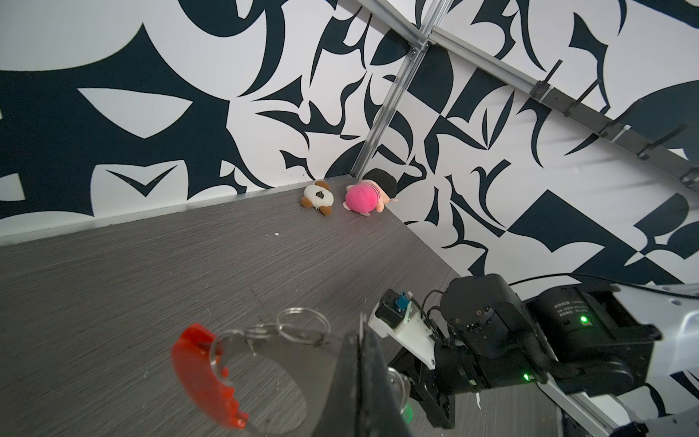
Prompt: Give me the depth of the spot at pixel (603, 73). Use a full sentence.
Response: The z-distance from the camera to the spot at pixel (603, 73) is 512 millimeters.

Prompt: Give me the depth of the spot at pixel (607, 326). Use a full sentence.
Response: The z-distance from the camera to the spot at pixel (607, 326) is 208 millimeters.

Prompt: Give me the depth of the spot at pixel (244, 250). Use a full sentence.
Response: The z-distance from the camera to the spot at pixel (244, 250) is 428 millimeters.

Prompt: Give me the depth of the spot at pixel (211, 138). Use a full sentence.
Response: The z-distance from the camera to the spot at pixel (211, 138) is 433 millimeters.

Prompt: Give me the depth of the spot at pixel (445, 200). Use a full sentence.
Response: The z-distance from the camera to the spot at pixel (445, 200) is 750 millimeters.

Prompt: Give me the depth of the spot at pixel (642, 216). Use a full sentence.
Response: The z-distance from the camera to the spot at pixel (642, 216) is 517 millimeters.

